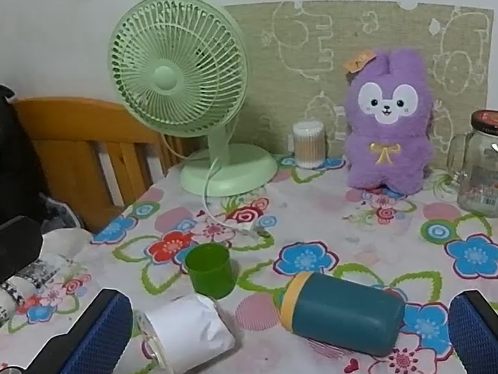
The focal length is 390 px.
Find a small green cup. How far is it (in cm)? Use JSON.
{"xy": [209, 266], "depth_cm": 44.4}
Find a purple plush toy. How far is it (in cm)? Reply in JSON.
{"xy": [389, 101], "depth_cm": 56.7}
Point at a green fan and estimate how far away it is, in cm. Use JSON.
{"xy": [177, 58], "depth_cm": 48.8}
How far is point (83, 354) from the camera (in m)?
0.080
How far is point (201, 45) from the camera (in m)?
0.477
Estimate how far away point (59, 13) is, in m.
0.754
